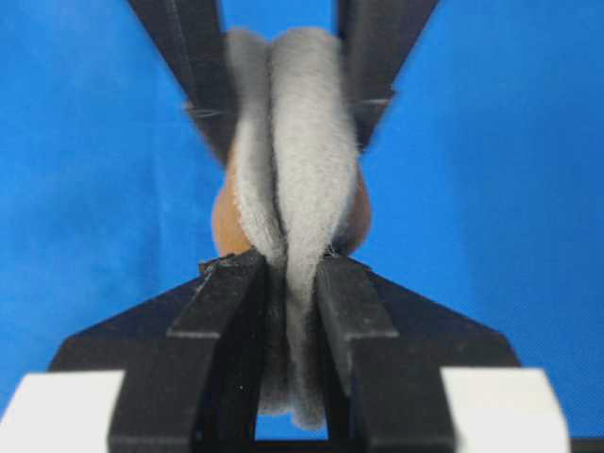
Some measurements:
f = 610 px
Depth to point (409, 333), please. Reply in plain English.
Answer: Point (409, 333) has a depth from the camera of 83mm.
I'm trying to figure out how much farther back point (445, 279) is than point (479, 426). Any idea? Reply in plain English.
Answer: Measured from the camera, point (445, 279) sits behind point (479, 426) by 233mm.
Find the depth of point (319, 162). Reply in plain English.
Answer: The range from the camera to point (319, 162) is 151mm.
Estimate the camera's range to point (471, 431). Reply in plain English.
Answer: In this image, the depth of point (471, 431) is roughly 66mm.
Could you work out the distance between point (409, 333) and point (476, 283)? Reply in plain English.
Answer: The segment joining point (409, 333) and point (476, 283) has a length of 226mm.
